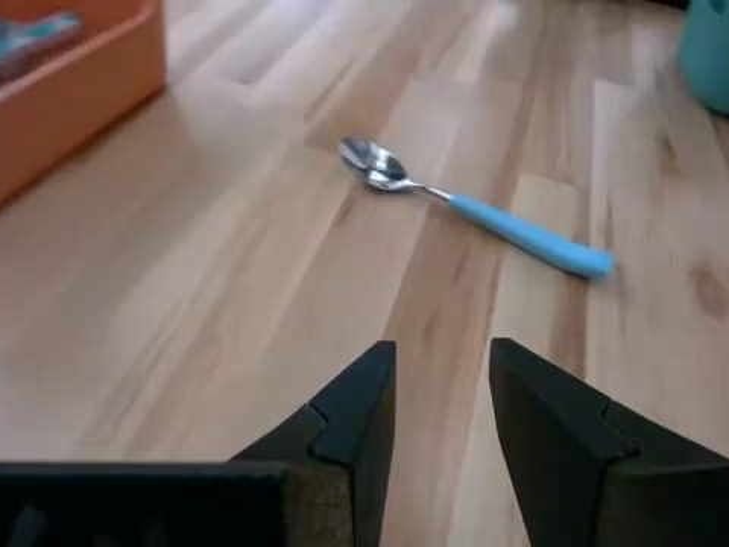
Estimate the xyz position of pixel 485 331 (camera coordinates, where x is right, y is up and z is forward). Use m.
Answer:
(0.053, -0.026, 0.214)

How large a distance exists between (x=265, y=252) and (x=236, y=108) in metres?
0.12

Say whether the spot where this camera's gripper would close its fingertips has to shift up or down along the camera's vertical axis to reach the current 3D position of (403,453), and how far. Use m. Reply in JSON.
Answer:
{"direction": "down", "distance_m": 0.045}

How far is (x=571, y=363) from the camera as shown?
0.676ft

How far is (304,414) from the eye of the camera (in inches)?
2.77

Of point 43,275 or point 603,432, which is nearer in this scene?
point 603,432

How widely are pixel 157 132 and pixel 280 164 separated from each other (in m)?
0.07

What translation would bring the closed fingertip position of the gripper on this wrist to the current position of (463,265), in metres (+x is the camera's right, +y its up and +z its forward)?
(0.030, 0.024, 0.131)

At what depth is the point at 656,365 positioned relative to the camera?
20.8 centimetres

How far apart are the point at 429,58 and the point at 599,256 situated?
8.60 inches

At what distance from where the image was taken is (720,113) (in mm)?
355

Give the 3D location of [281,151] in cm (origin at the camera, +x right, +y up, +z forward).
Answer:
(-4.7, 7.0, 28.6)

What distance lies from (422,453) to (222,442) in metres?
0.07

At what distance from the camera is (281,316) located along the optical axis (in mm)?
213

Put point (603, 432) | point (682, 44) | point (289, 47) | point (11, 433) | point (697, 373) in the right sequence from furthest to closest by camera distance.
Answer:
point (682, 44)
point (289, 47)
point (697, 373)
point (11, 433)
point (603, 432)

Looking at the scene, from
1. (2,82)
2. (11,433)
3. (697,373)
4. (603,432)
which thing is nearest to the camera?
(603,432)

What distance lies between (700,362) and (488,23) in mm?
336

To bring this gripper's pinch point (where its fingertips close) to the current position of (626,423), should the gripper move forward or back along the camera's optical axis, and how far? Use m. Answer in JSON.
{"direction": "back", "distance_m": 0.043}

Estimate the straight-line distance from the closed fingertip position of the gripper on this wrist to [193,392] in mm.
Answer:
118

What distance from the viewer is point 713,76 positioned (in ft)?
1.14

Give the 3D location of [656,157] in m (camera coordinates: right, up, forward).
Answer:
(0.194, 0.077, 0.311)

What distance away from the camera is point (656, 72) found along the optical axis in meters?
0.39

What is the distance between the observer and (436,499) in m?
0.17

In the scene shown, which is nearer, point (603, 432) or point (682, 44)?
point (603, 432)

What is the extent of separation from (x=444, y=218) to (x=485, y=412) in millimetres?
109

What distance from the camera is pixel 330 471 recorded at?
4.7cm

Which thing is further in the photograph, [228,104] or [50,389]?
[228,104]
